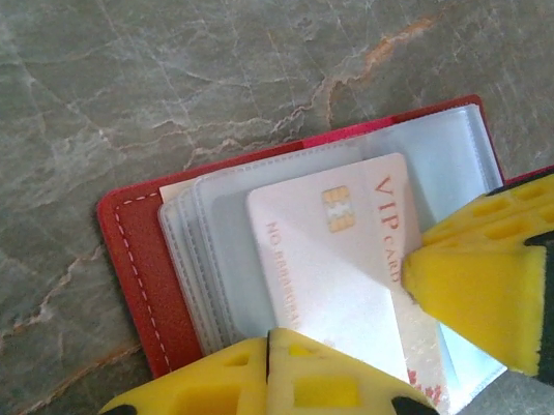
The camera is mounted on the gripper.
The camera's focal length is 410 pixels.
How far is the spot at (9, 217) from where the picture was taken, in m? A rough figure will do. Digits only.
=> 0.08
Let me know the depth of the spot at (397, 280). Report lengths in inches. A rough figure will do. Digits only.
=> 5
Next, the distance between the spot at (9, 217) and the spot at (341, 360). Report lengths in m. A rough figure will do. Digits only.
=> 0.07
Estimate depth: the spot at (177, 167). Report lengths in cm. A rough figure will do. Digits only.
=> 10
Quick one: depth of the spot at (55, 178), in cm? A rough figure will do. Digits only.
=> 8
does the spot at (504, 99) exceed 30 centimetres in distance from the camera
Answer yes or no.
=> no
